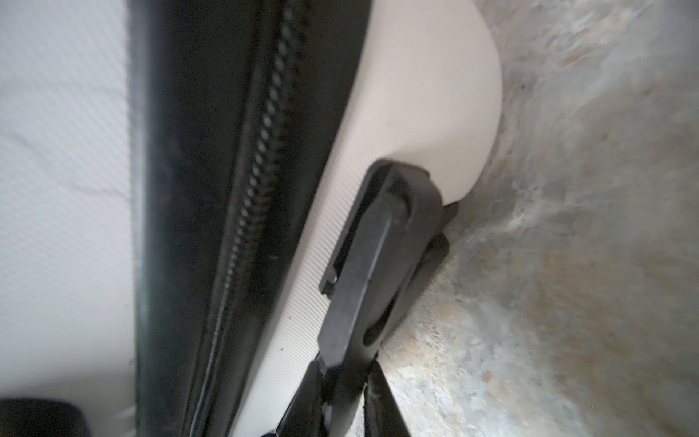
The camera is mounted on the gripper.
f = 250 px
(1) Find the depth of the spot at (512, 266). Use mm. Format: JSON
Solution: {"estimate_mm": 99}
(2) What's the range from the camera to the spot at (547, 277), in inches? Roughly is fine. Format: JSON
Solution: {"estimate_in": 4}
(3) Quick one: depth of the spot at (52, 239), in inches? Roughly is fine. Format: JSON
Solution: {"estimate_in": 2}
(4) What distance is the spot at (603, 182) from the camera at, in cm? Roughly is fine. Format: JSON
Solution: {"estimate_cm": 8}
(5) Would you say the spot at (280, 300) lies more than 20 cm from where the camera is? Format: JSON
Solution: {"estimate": false}
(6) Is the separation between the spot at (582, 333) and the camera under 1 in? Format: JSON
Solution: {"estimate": false}
